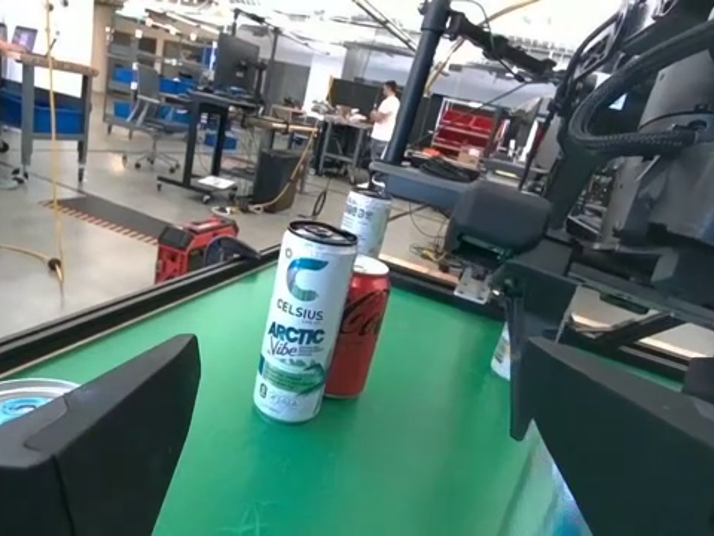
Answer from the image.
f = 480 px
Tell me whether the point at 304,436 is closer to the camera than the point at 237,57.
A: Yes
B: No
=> A: Yes
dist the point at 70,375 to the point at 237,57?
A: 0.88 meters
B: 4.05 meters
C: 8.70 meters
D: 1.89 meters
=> B: 4.05 meters
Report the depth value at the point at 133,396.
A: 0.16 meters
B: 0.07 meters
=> B: 0.07 meters
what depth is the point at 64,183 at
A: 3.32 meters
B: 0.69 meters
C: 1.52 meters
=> A: 3.32 meters
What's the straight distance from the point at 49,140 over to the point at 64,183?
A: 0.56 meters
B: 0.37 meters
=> A: 0.56 meters
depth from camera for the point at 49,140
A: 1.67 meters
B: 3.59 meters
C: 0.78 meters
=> B: 3.59 meters
